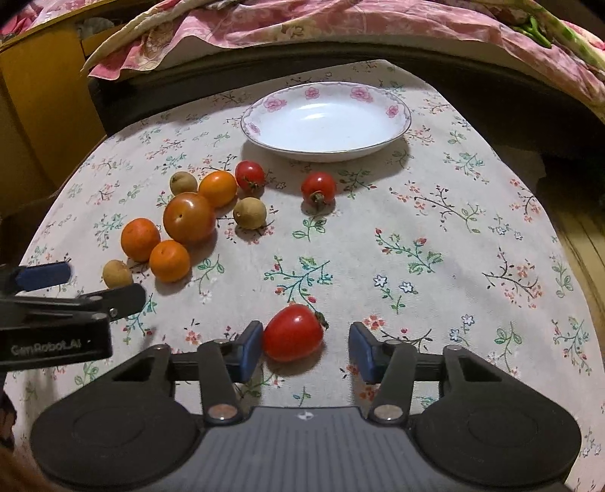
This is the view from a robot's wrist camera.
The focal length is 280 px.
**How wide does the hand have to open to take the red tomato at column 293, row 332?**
2.9 centimetres

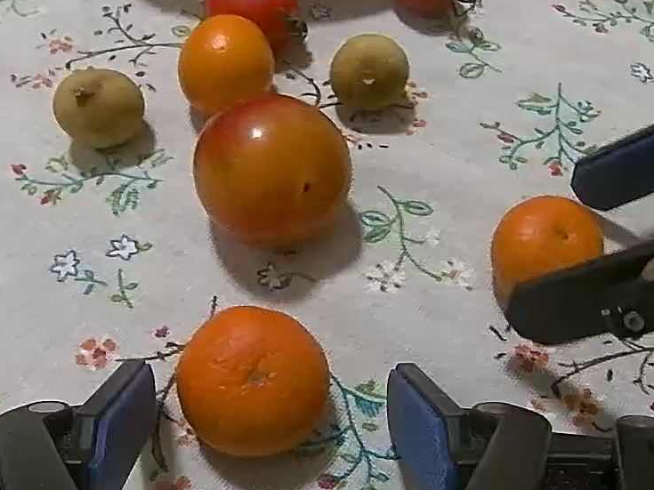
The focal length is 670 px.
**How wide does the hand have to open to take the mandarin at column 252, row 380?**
3.4 centimetres

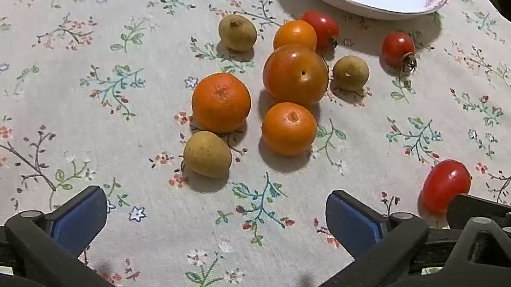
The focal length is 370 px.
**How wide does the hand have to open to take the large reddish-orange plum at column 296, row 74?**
4.2 centimetres

